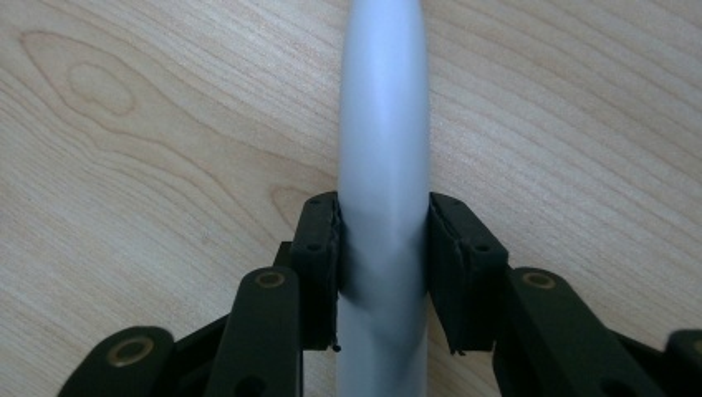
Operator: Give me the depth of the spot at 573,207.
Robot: 10.7 centimeters
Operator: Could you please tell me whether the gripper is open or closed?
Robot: The gripper is closed around an object, with a jaw pressed against each side of it.
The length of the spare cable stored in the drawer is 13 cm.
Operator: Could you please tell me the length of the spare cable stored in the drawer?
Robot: The spare cable stored in the drawer is 13 cm long.
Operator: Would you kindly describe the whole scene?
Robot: A black gripper is holding a long, smooth, pale object between its two jaws. Behind it is a light wood-grain surface with visible swirls and lines.
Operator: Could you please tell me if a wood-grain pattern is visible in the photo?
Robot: Yes, a light wood-grain pattern is visible.
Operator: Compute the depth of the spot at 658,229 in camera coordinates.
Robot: 10.6 centimeters
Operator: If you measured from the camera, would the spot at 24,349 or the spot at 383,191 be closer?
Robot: The spot at 383,191
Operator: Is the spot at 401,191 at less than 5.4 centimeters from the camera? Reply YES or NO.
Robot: NO
